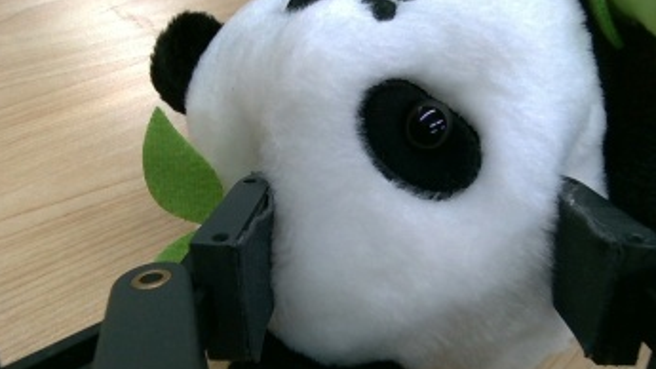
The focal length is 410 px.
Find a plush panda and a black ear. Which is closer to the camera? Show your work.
Plush panda: at (417, 88), depth ~ 9.7 cm
Black ear: at (183, 42), depth ~ 13.8 cm
Compare the depths: 9.7 < 13.8
Closer: plush panda
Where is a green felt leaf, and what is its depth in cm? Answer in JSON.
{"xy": [185, 189], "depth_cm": 12.0}
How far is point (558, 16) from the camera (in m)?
0.10
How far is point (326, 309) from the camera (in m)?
0.10
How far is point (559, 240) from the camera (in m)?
0.08
